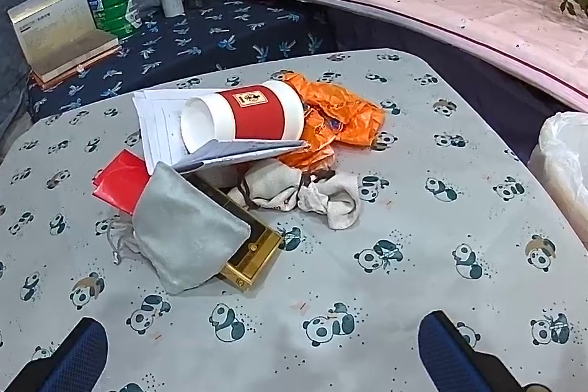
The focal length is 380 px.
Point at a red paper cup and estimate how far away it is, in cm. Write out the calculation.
Pixel: (270, 109)
Endpoints: (180, 122), (303, 107)
Size in the image = √((303 − 180)² + (122 − 107)²) = 124 px
Actual size ≈ 10.4 cm
Distance = focal length × actual size ÷ size in the image = 380 × 10.4 ÷ 124 = 31.9 cm
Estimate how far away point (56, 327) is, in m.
0.276
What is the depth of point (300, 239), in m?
0.308
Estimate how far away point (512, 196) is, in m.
0.298
